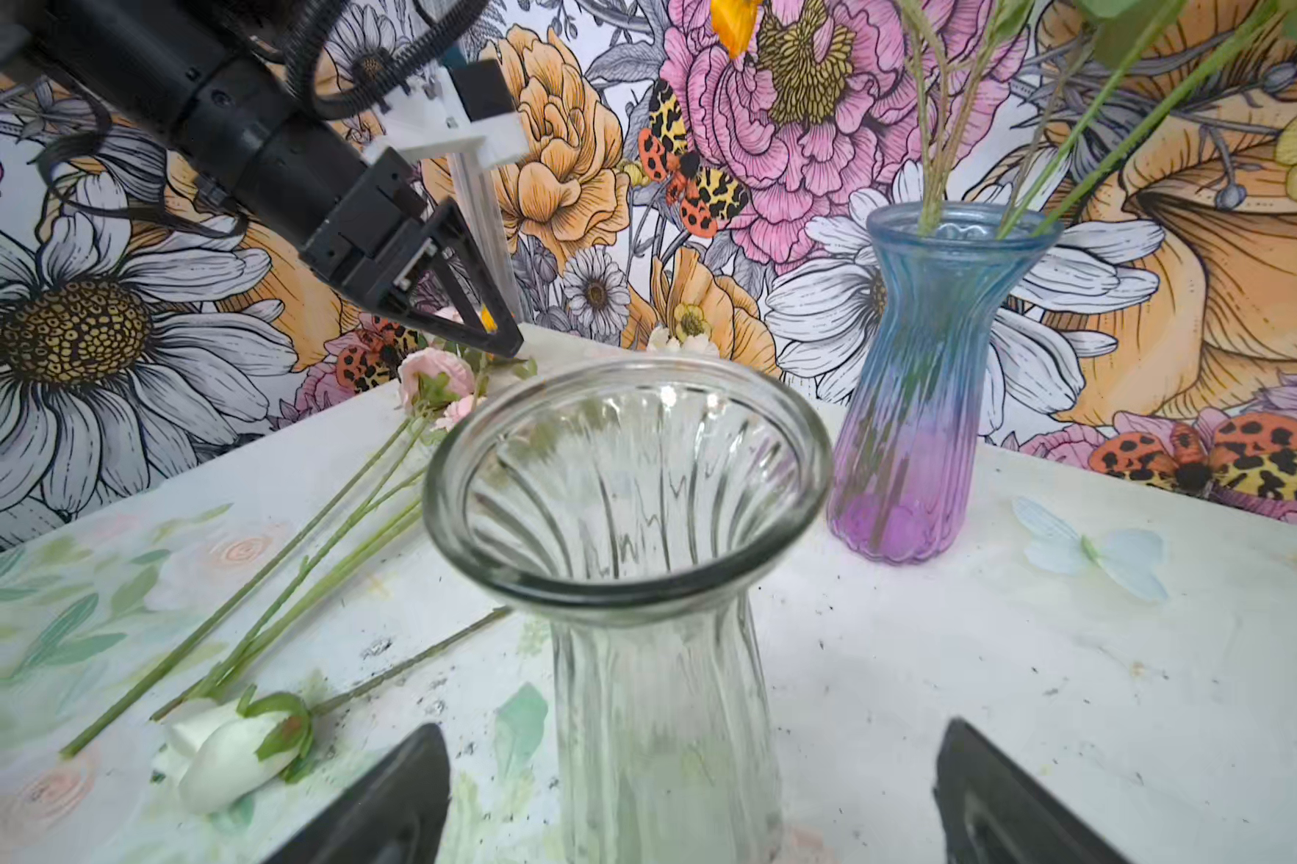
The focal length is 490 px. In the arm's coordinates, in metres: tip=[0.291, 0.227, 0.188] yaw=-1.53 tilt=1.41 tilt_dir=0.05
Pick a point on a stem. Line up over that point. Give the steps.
Stem: at (178, 653)
Going straight down, the gripper lands: below the picture
Error right in the picture ≈ -0.350 m
Error up in the picture ≈ 0.157 m
Picture right, in the arm's axes = (cos(yaw), sin(yaw)) = (cos(-1.53), sin(-1.53)) = (0.041, -0.999)
Picture up, in the arm's axes = (-sin(yaw), cos(yaw)) = (0.999, 0.041)
Move = error right × picture right + error up × picture up = -0.350 × (0.041, -0.999) + 0.157 × (0.999, 0.041) = (0.142, 0.356) m
Target = tip + move = (0.291, 0.227) + (0.142, 0.356) = (0.433, 0.583) m
Length of the move = √(0.142² + 0.356²) = 0.383 m
Lined up already (within 0.02 m)? 0.383 ≥ 0.02, so no
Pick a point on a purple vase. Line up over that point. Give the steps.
Purple vase: at (904, 454)
Going straight down, the gripper lands: below the picture
Error right in the picture ≈ 0.143 m
Error up in the picture ≈ 0.227 m
Picture right, in the arm's axes = (cos(yaw), sin(yaw)) = (cos(-1.53), sin(-1.53)) = (0.041, -0.999)
Picture up, in the arm's axes = (-sin(yaw), cos(yaw)) = (0.999, 0.041)
Move = error right × picture right + error up × picture up = 0.143 × (0.041, -0.999) + 0.227 × (0.999, 0.041) = (0.233, -0.134) m
Target = tip + move = (0.291, 0.227) + (0.233, -0.134) = (0.524, 0.093) m
Length of the move = √(0.233² + (-0.134)²) = 0.269 m
Lined up already (within 0.02 m)? 0.269 ≥ 0.02, so no
